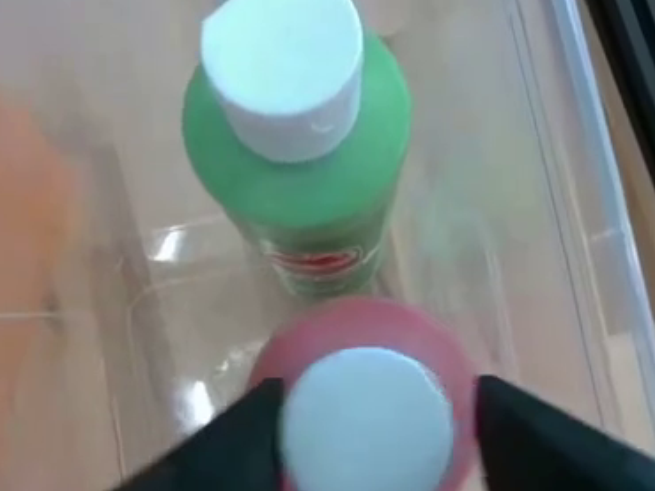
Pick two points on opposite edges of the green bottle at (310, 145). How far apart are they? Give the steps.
Real size ≈ 4.6 cm
Edge pixels: (184, 145), (406, 145)
Size in pixels = 406 - 184 = 222 px
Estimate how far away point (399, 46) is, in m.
0.268
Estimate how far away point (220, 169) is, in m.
0.121
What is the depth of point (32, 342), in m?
0.258
